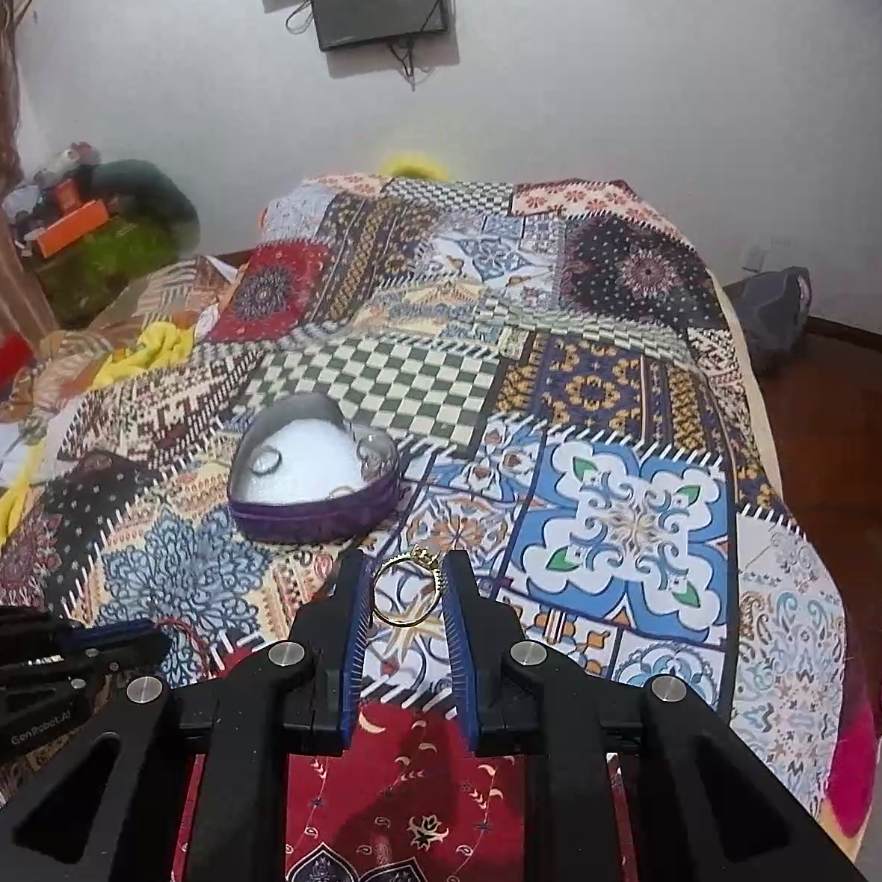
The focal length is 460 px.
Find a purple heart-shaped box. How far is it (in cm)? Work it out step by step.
Location: (347, 516)
Edges: (231, 468), (402, 468)
Span in pixels = 402 - 231 = 171 px
Actual span ≈ 10.0 cm
Distance from the camera = focal length × actual span / span in pixels = 460 × 10.0 / 171 = 26.9 cm
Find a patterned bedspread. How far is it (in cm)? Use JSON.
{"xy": [543, 344], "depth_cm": 36.5}
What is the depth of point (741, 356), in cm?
46.9
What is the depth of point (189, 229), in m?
1.603
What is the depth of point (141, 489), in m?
0.304
